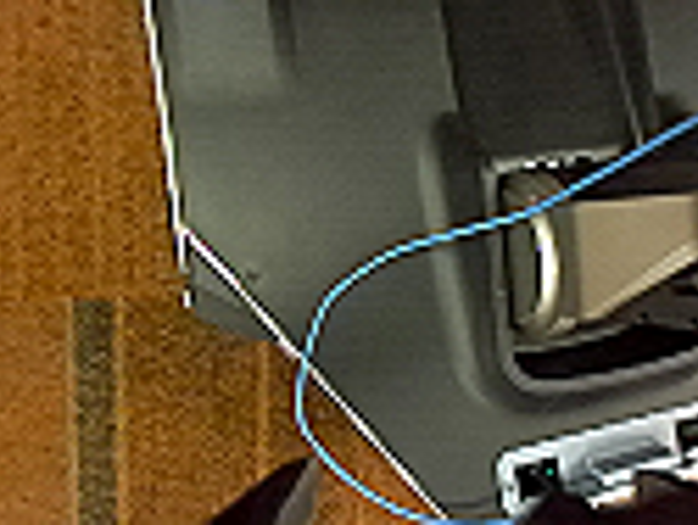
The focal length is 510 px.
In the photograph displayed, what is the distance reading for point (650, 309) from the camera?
0.267 m

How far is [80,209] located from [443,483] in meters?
0.529

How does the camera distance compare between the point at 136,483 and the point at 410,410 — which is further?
the point at 136,483

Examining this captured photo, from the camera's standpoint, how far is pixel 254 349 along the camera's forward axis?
68.7 cm

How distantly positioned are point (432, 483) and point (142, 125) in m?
0.531

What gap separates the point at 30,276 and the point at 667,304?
67.4cm

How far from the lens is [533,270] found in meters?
0.331

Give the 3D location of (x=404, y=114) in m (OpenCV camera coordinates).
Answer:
(0.044, -0.116, 0.394)

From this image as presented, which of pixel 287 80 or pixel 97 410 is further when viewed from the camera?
pixel 97 410

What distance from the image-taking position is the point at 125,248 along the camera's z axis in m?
0.655

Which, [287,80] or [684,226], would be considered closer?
[684,226]

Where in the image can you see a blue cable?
(371, 265)

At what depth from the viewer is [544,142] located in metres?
0.434

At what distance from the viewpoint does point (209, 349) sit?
0.679 m

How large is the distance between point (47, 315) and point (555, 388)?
23.34 inches

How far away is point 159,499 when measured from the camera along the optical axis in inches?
27.11

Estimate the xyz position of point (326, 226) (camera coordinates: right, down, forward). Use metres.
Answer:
(-0.016, -0.027, 0.383)

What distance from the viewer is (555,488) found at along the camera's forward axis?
394 mm
